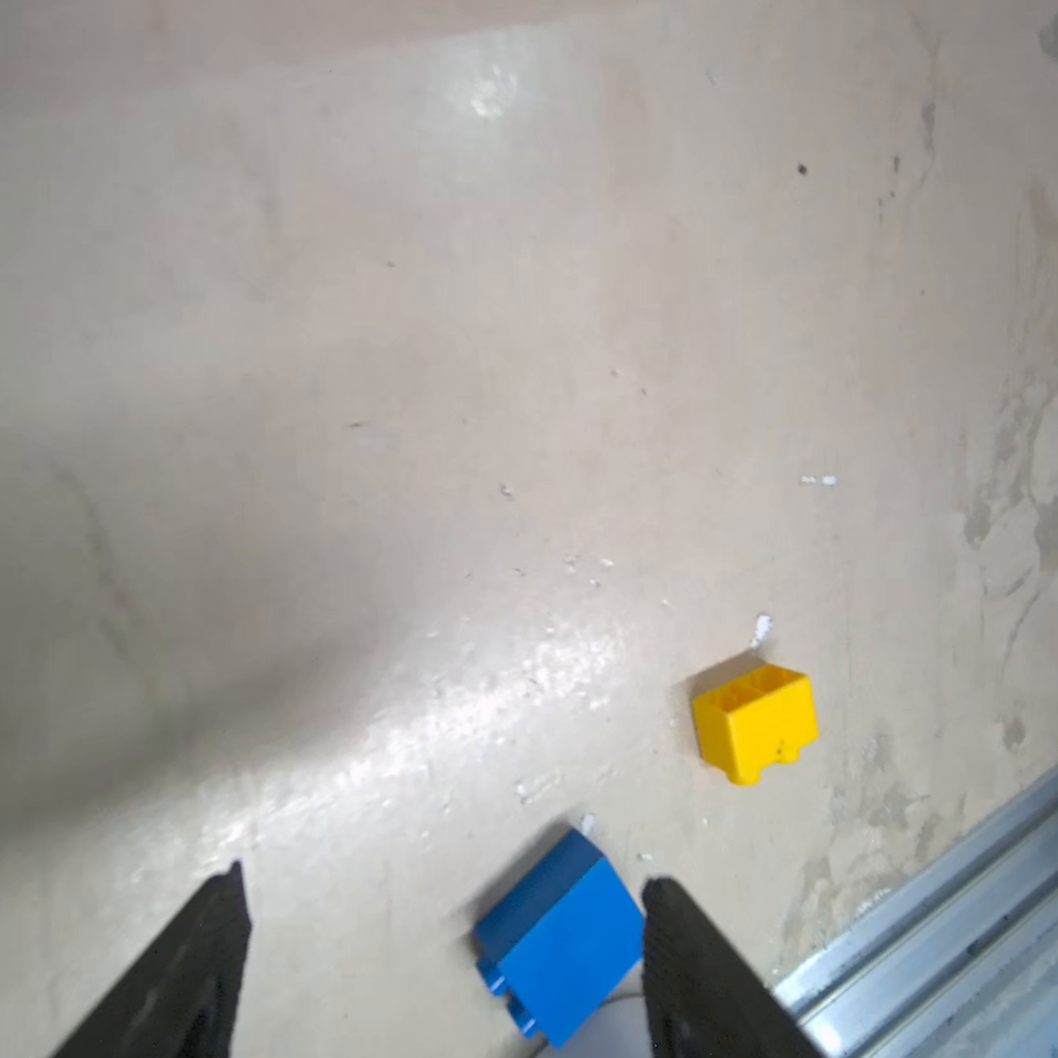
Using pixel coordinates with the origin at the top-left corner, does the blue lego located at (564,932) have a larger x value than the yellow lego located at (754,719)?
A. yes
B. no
B. no
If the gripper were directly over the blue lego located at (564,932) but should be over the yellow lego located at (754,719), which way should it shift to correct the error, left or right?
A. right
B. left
A. right
